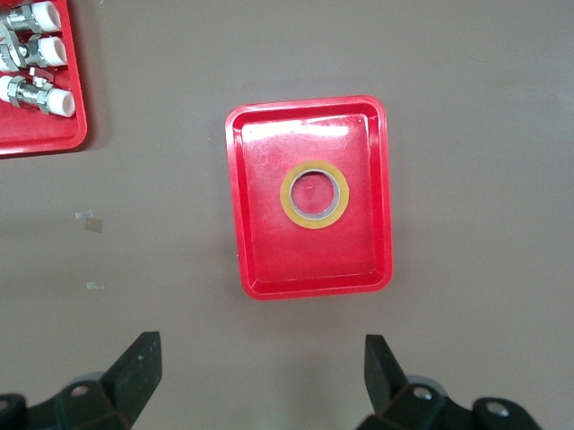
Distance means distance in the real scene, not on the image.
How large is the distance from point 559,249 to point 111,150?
0.816 metres

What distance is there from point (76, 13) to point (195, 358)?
24.87 inches

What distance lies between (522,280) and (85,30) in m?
0.878

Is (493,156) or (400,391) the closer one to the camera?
(400,391)

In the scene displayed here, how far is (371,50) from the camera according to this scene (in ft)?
1.887

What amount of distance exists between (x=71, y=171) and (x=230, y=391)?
1.633 feet

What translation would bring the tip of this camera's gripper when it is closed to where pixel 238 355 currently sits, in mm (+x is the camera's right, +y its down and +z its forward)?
(-85, 201, 486)

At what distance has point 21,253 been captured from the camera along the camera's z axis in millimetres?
621

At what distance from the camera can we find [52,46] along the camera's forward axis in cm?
53.5

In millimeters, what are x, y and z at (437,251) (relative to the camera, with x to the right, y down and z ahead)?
(267, 63, 624)

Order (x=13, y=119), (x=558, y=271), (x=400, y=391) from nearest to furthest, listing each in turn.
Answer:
(x=400, y=391), (x=13, y=119), (x=558, y=271)

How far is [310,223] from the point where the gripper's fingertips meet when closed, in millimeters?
426

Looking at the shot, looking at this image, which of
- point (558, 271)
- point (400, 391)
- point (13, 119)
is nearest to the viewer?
point (400, 391)

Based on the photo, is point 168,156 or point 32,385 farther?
point 32,385

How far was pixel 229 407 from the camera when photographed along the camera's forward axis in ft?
2.181

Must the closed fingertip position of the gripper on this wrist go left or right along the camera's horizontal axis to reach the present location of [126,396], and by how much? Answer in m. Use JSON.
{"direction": "left", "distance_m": 0.045}

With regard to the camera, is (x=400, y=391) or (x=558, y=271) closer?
(x=400, y=391)

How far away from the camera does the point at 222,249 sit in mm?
622

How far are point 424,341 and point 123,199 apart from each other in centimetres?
60.9

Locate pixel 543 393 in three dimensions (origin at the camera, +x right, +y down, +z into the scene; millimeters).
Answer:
(489, 342, 663)

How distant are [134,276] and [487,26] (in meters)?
0.745

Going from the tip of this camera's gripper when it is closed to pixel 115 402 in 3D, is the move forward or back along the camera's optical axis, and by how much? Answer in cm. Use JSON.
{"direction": "back", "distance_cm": 5.0}

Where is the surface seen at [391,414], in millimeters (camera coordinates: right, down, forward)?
(29, 56, 97)

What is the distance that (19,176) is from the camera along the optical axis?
60.1cm

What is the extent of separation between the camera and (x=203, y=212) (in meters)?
0.613

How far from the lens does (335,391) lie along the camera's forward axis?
661mm

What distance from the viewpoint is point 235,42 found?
0.572 metres
